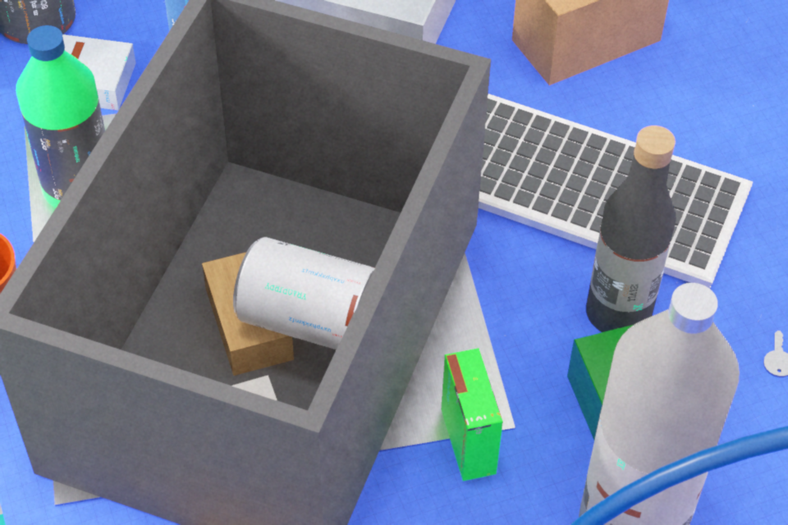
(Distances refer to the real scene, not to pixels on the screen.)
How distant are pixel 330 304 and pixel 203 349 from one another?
0.16 meters

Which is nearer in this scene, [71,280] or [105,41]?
[71,280]

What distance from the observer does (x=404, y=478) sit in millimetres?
1317

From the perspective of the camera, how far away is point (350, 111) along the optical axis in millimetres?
1393

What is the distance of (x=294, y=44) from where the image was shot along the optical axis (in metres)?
1.35

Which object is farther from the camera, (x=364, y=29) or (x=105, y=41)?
(x=105, y=41)

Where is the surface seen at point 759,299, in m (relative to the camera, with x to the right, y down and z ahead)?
(0.331, 0.034, 1.432)

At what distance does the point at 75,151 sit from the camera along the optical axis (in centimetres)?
141.4

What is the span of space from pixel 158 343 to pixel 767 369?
533mm

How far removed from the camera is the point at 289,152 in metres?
1.47

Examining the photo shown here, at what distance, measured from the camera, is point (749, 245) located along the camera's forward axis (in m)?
1.47

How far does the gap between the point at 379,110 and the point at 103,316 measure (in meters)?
0.30

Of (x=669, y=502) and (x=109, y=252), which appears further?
(x=109, y=252)

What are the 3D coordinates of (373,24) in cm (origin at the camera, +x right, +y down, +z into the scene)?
(-2.0, -23.5, 156.4)

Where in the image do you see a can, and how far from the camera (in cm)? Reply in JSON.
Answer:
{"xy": [298, 291], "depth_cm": 129.0}

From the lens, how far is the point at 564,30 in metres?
1.53

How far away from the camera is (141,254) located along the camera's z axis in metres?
1.36

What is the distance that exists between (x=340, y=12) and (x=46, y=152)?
1.097 feet
